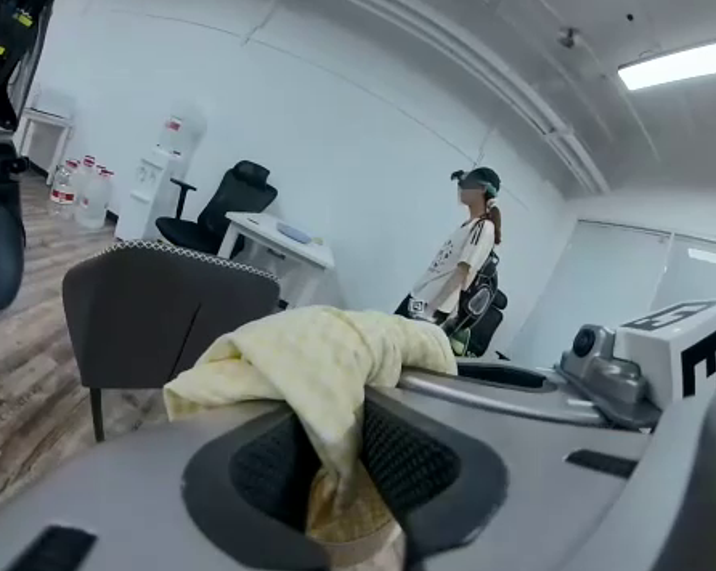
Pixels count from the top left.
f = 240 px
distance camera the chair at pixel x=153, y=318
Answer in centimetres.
31.9 centimetres
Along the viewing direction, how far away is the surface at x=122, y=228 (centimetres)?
141.9 centimetres
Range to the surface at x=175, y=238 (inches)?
48.4 inches
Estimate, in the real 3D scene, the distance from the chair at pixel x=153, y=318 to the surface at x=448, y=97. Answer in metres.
2.666 metres
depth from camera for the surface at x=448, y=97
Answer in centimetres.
185.1 centimetres
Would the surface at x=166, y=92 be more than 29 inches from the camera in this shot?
Yes
